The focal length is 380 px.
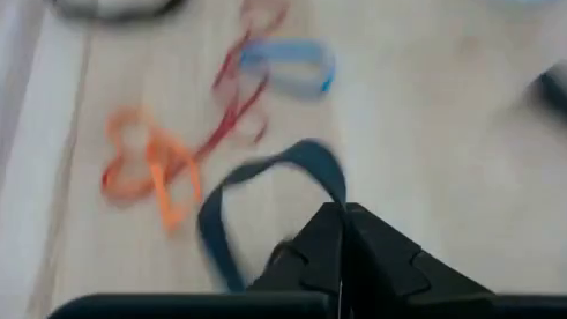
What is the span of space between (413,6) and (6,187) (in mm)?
334

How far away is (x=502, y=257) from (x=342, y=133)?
0.405ft

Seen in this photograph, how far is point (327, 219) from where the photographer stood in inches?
3.60

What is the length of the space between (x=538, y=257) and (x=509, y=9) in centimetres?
19.8

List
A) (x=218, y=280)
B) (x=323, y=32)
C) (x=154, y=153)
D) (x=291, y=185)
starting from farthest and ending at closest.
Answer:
(x=323, y=32), (x=154, y=153), (x=291, y=185), (x=218, y=280)

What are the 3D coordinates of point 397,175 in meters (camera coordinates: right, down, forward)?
(0.074, 0.010, 0.238)

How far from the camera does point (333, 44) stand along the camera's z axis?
0.952 feet

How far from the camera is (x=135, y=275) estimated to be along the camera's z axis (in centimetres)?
22.9

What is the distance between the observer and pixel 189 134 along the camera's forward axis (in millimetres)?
268

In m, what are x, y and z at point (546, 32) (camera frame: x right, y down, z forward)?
(0.204, -0.098, 0.274)

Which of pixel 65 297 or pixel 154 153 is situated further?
pixel 154 153

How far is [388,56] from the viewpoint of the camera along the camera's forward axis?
0.919 feet

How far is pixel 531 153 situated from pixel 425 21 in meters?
0.13

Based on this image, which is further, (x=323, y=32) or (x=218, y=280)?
(x=323, y=32)

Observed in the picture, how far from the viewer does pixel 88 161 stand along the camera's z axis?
267mm

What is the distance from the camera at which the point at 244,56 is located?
29.3 centimetres

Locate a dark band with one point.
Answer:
[250, 193]

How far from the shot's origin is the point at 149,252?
234mm
